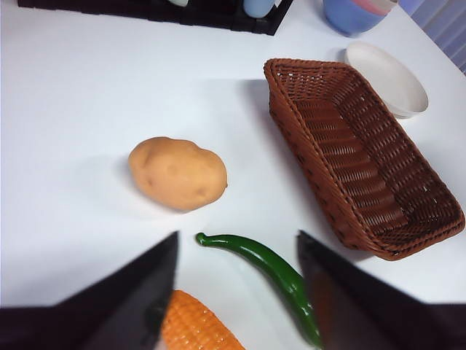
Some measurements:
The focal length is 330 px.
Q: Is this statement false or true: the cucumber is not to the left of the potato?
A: True
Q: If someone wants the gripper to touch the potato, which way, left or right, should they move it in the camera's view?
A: Left
